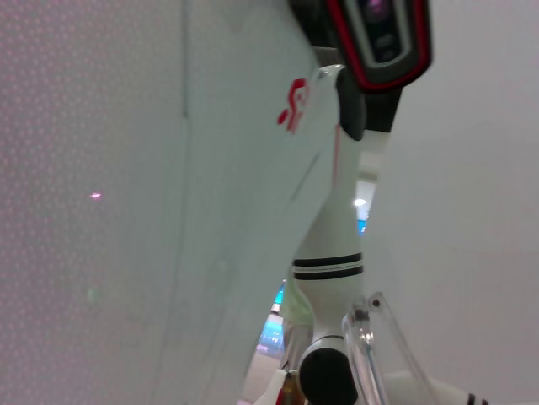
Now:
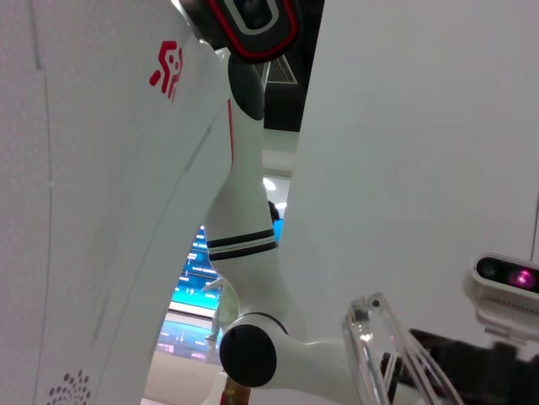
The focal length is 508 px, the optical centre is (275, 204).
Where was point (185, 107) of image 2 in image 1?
[301, 138]
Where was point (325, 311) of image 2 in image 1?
[400, 333]
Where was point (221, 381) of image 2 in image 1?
[280, 378]
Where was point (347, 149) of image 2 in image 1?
[440, 168]
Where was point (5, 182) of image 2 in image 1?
[146, 221]
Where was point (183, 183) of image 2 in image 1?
[288, 210]
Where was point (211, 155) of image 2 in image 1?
[315, 181]
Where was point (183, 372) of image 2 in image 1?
hidden
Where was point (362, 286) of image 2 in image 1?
[442, 312]
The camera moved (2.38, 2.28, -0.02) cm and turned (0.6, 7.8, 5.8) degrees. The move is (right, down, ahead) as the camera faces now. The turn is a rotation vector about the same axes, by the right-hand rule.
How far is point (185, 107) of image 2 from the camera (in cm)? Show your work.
In image 1: (301, 138)
Lens distortion: small
Without the rotation = (301, 138) rotated by (-0.6, -7.8, -5.8) degrees = (225, 144)
Disparity in x = 225 - 185 = 40 px
Pixels from centre = 225 - 275 = -50 px
Depth = (focal length * move right - pixels from centre * move ahead) / disparity = (508 * 2.38 - (-50) * (-0.02)) / 40 = (1209.04 - 1) / 40 = 1208.04 / 40 = 30.2 cm
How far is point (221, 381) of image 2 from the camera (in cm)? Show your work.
In image 1: (280, 378)
Lens distortion: small
Without the rotation = (280, 378) rotated by (-0.6, -7.8, -5.8) degrees = (229, 387)
Disparity in x = 229 - 221 = 8 px, too small to triangulate
Depth by eye ≈ 179.7 cm
